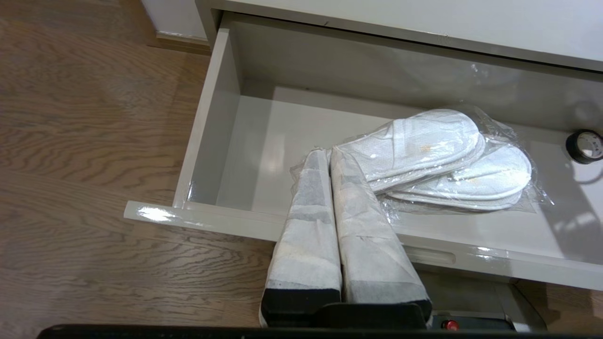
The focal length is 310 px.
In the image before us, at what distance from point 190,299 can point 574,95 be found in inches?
37.55

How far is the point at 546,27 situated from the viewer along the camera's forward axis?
400mm

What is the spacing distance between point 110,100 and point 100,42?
0.770 feet

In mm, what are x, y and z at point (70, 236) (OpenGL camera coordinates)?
(-669, -182, -875)

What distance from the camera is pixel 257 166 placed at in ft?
1.820

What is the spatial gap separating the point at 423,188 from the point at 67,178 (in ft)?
3.281

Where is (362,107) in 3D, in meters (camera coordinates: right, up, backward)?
(0.117, 0.129, -0.592)

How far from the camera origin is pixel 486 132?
0.524 metres

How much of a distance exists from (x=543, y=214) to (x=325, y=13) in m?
0.526

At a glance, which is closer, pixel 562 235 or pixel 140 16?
pixel 562 235

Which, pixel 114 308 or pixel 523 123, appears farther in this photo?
pixel 114 308

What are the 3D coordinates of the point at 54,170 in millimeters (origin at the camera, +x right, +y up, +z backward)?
(-752, 11, -921)

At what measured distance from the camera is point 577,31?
0.401m

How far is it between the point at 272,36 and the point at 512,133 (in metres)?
0.425

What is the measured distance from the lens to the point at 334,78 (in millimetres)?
539

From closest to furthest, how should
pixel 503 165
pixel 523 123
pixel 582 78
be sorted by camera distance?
pixel 582 78
pixel 503 165
pixel 523 123

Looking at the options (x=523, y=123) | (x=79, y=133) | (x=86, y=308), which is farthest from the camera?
(x=79, y=133)

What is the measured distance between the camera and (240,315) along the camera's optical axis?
847mm

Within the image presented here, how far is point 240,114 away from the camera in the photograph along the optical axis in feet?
1.900

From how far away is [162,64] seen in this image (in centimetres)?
104.1

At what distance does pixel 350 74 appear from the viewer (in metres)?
0.517

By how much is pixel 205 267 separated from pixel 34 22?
1.050 meters

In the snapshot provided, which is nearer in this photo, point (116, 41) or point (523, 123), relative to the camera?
point (523, 123)
